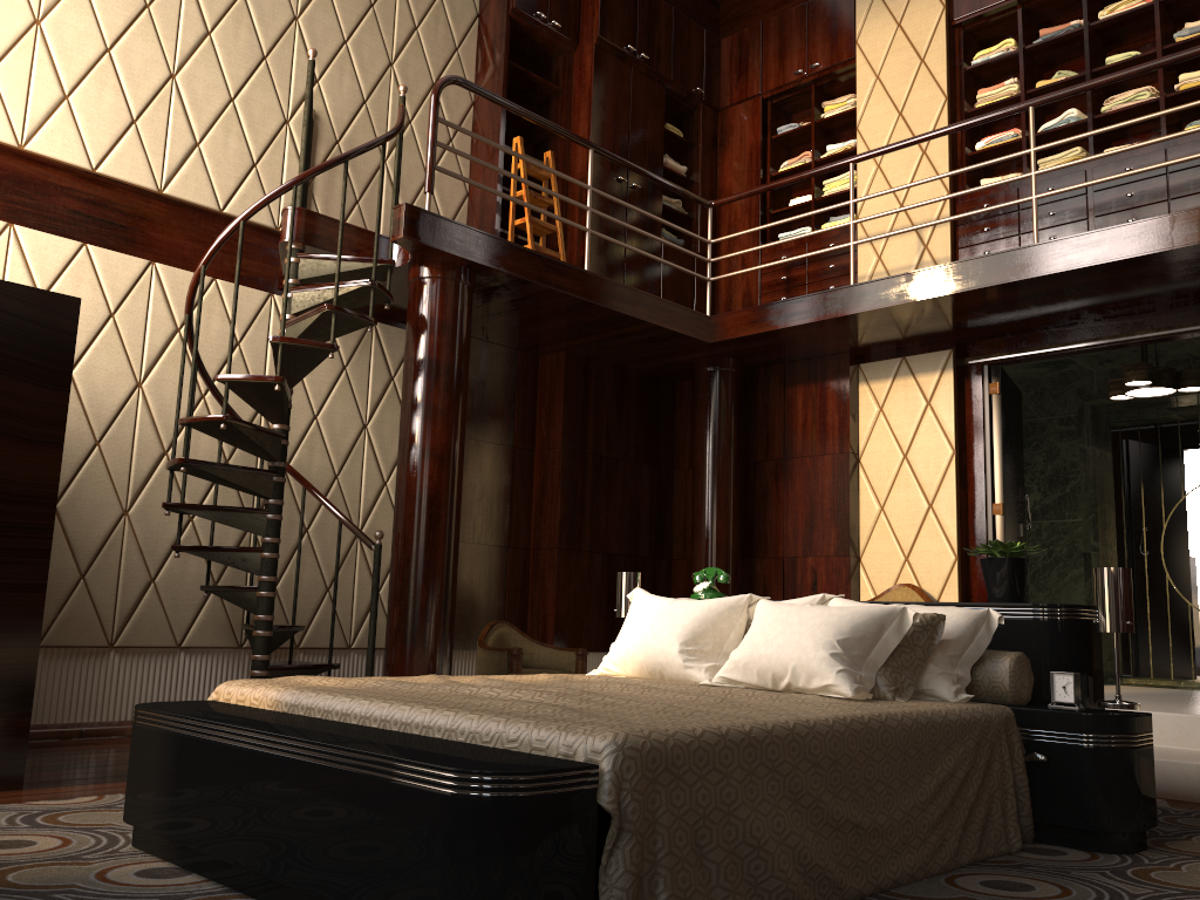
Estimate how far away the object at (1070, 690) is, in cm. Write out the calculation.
Opposite edges: (1050, 690), (1087, 690)
Physical size ≈ 10.4 cm
Apparent size = 1087 − 1050 = 37 px
Focal length ≈ 1040 px
Depth = focal length × physical size ÷ apparent size = 1040 × 10.4 ÷ 37 = 292.3 cm
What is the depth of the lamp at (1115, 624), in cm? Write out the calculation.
Opposite edges: (1112, 566), (1119, 709)
Physical size ≈ 40.0 cm
Apparent size = √((1119 − 1112)² + (709 − 566)²) = 143 px
Depth = focal length × physical size ÷ apparent size = 1040 × 40.0 ÷ 143 = 290.9 cm
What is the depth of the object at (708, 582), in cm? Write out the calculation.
Opposite edges: (693, 581), (730, 581)
Physical size ≈ 14.8 cm
Apparent size = 730 − 693 = 37 px
Depth = focal length × physical size ÷ apparent size = 1040 × 14.8 ÷ 37 = 416.0 cm
